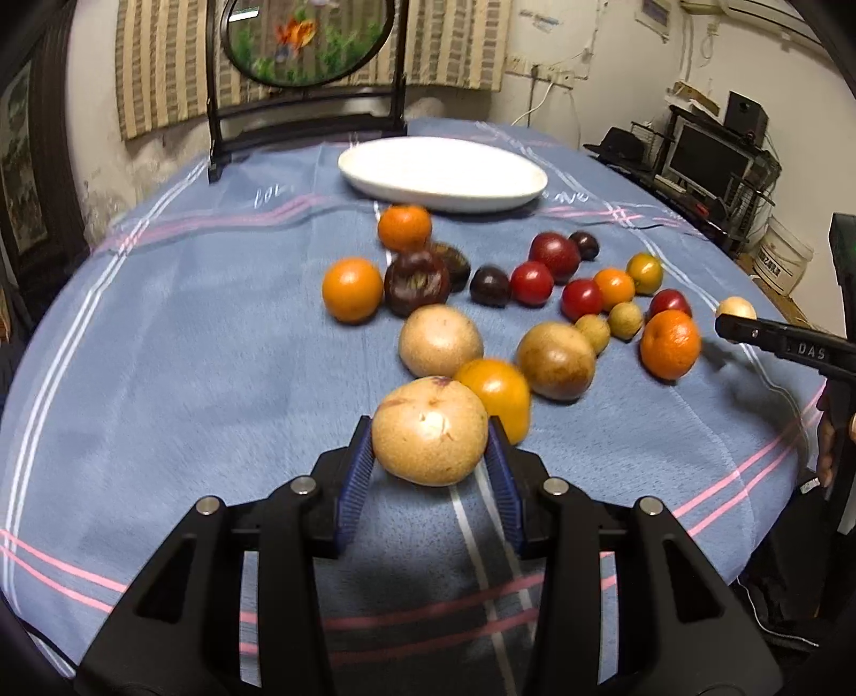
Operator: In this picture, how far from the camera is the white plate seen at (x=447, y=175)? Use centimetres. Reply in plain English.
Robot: In this image, the depth of the white plate seen at (x=447, y=175) is roughly 39.4 centimetres.
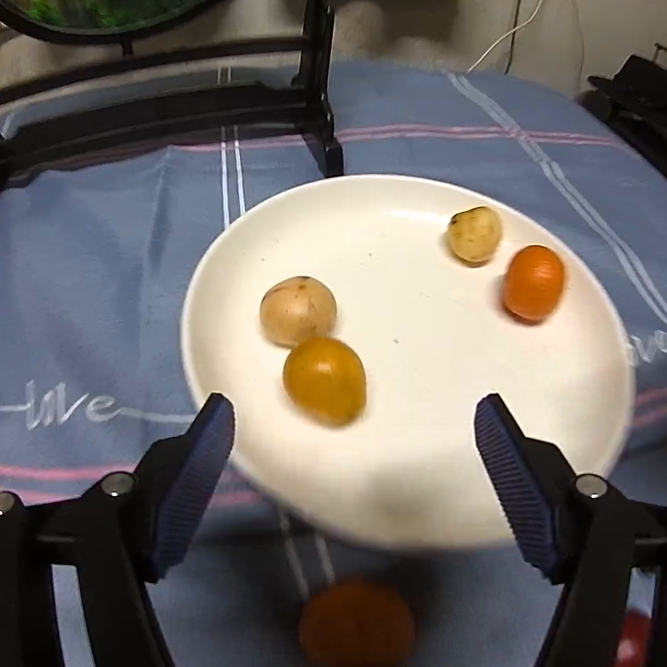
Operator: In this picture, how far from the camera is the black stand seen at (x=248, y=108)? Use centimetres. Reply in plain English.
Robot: In this image, the depth of the black stand seen at (x=248, y=108) is roughly 36.8 centimetres.
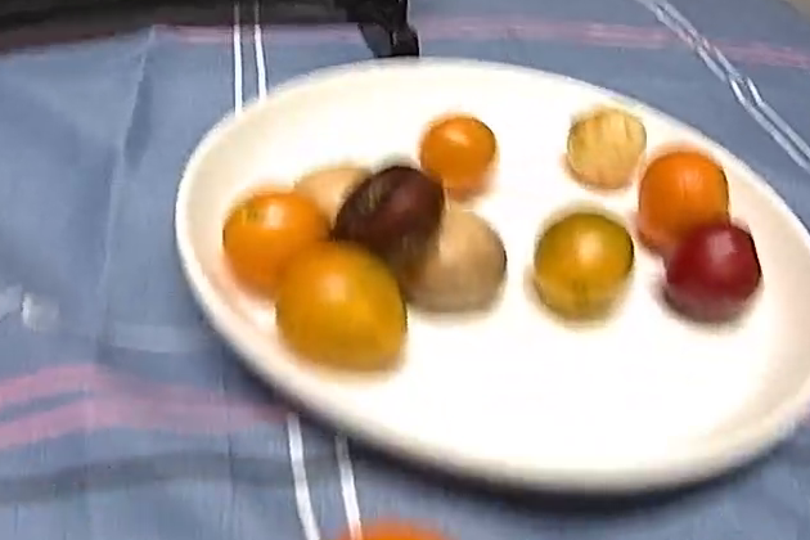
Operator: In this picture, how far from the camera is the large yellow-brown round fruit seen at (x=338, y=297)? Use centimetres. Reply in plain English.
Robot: In this image, the depth of the large yellow-brown round fruit seen at (x=338, y=297) is roughly 23.5 centimetres.
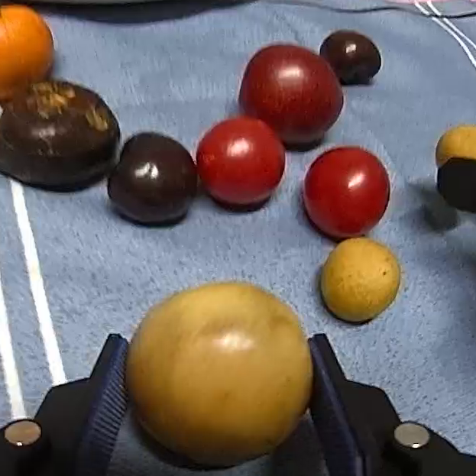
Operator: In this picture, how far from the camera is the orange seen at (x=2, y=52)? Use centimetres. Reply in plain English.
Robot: In this image, the depth of the orange seen at (x=2, y=52) is roughly 16.2 centimetres.
